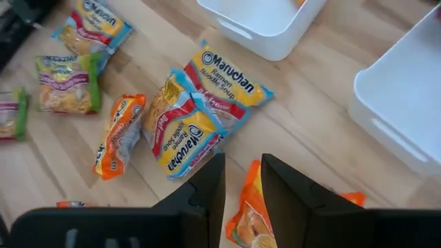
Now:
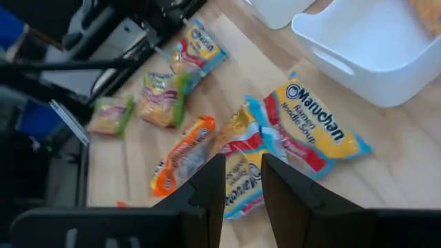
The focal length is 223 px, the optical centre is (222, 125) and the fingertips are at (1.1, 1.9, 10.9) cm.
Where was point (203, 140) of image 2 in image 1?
[137, 117]
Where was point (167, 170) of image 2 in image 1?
[110, 153]
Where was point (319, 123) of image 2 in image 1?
[234, 81]
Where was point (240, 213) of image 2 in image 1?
[189, 169]
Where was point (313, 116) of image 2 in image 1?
[229, 76]
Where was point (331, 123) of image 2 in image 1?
[243, 80]
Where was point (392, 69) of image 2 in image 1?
[279, 33]
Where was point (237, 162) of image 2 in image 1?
[176, 128]
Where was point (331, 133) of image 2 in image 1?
[245, 87]
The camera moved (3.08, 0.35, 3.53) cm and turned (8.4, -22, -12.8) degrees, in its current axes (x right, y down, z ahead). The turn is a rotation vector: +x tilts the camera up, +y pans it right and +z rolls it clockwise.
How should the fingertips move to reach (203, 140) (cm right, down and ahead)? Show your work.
Match in image 1: (137, 117)
Lens distortion: small
Without the rotation = (137, 117) rotated by (-8.4, 22, 12.8) degrees = (226, 141)
Disparity in x = 226 - 203 = 23 px
Pixels from centre = 226 - 222 = 4 px
Depth = (focal length * move right - pixels from centre * move ahead) / disparity = (223 * 3.08 - 4 * 3.53) / 23 = (686.84 - 14.12) / 23 = 672.72 / 23 = 29.2 cm
Right of the camera = (x - centre x) * depth / focal length = (203 - 222) * 29.2 / 223 = -2.5 cm
Down from the camera = (y - centre y) * depth / focal length = (140 - 125) * 29.2 / 223 = 2.0 cm
Offset = (right, down, depth) - fingertips = (-2.5, 2.0, 29.2) - (1.1, 1.9, 10.9) = (-3.6, 0.1, 18.3) cm
Would the fingertips close on that exact spot? no
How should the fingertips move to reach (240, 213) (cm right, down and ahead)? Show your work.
Match in image 1: (189, 169)
Lens distortion: small
Without the rotation = (189, 169) rotated by (-8.4, 22, 12.8) degrees = (262, 206)
Disparity in x = 262 - 240 = 22 px
Pixels from centre = 262 - 222 = 40 px
Depth = (focal length * move right - pixels from centre * move ahead) / disparity = (223 * 3.08 - 40 * 3.53) / 22 = (686.84 - 141.2) / 22 = 545.64 / 22 = 24.8 cm
Right of the camera = (x - centre x) * depth / focal length = (240 - 222) * 24.8 / 223 = 2.0 cm
Down from the camera = (y - centre y) * depth / focal length = (213 - 125) * 24.8 / 223 = 9.8 cm
Offset = (right, down, depth) - fingertips = (2.0, 9.8, 24.8) - (1.1, 1.9, 10.9) = (0.9, 7.9, 13.9) cm
Would the fingertips close on that exact spot? no
